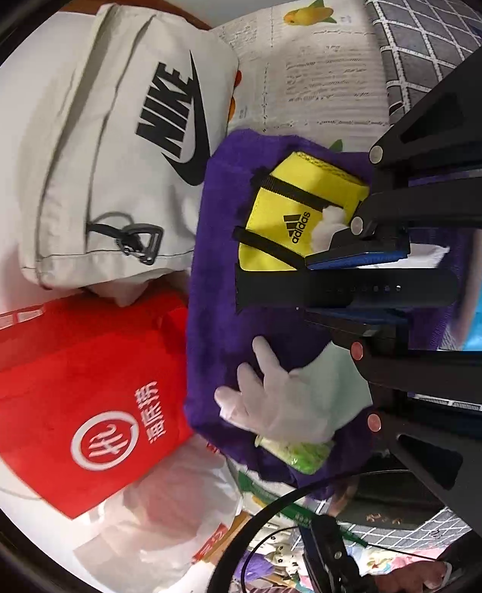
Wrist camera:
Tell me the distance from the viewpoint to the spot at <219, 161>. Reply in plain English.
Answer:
The spot at <219, 161> is at a depth of 17.3 centimeters.
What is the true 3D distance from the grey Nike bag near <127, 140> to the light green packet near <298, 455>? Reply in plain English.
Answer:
The distance from the grey Nike bag near <127, 140> to the light green packet near <298, 455> is 32.0 centimeters.
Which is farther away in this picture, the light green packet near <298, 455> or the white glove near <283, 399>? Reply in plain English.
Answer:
Between the light green packet near <298, 455> and the white glove near <283, 399>, the greater distance from the camera belongs to the light green packet.
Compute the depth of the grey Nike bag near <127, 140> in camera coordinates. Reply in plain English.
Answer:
The grey Nike bag near <127, 140> has a depth from the camera of 13.3 centimeters.
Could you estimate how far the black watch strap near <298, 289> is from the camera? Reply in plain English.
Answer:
From the lens, the black watch strap near <298, 289> is about 11.9 centimeters away.
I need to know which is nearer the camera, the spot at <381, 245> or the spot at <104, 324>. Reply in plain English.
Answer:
Depth-wise, of the spot at <381, 245> and the spot at <104, 324>, the nearer is the spot at <381, 245>.
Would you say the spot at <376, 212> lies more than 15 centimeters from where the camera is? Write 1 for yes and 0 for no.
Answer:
0
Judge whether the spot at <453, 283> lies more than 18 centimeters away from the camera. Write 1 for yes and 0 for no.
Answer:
0
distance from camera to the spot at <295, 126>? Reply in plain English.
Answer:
Seen from the camera, the spot at <295, 126> lies at a depth of 16.4 centimeters.
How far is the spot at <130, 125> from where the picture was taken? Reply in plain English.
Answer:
The spot at <130, 125> sits 12.9 centimeters from the camera.
